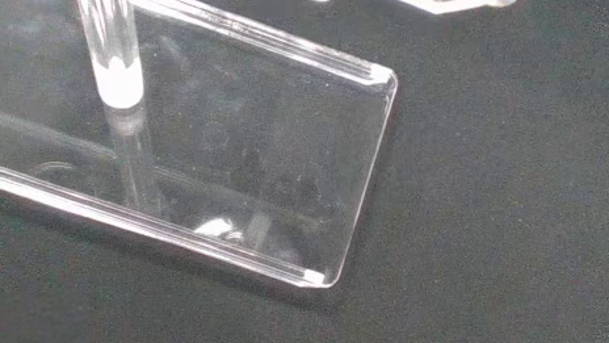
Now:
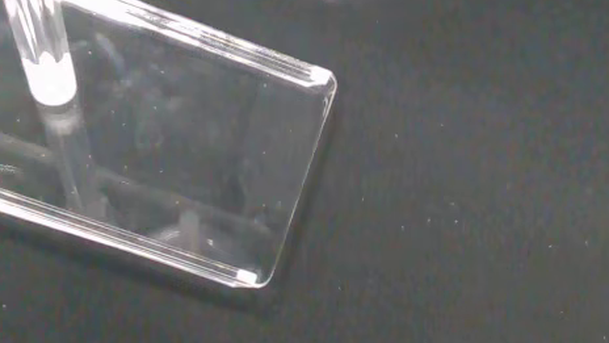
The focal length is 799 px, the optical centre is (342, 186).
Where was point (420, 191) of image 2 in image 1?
[483, 189]
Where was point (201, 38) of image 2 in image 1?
[262, 38]
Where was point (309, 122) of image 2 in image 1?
[370, 121]
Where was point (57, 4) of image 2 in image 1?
[130, 10]
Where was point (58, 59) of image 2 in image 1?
[128, 64]
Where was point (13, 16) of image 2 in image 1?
[88, 22]
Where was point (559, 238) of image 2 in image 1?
out of view
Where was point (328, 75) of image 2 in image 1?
[389, 73]
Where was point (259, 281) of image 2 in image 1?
[326, 281]
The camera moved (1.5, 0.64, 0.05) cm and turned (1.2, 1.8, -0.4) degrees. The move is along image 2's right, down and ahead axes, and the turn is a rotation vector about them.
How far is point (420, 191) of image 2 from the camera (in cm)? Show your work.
Same point in image 1: (483, 189)
Lens distortion: small
With the camera's turn undone = (483, 189) rotated by (-1.2, -1.8, 0.4) degrees = (457, 207)
Parallax in x = 457 − 420 = 37 px
Pixels from centre = 457 − 342 = 115 px
Depth = (focal length × move right − pixels from centre × move ahead) ÷ parallax = (799 × 1.5 − 115 × 0.05) ÷ 37 = (1198.5 − 5.75) ÷ 37 = 1192.75 ÷ 37 = 32.2 cm
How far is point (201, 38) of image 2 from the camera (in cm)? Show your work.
Same point in image 1: (262, 38)
Lens distortion: small
With the camera's turn undone = (262, 38) rotated by (-1.2, -1.8, 0.4) degrees = (238, 54)
Parallax in x = 238 − 201 = 37 px
Pixels from centre = 238 − 342 = -104 px
Depth = (focal length × move right − pixels from centre × move ahead) ÷ parallax = (799 × 1.5 − (-104) × 0.05) ÷ 37 = (1198.5 − (-5.2)) ÷ 37 = 1203.7 ÷ 37 = 32.5 cm
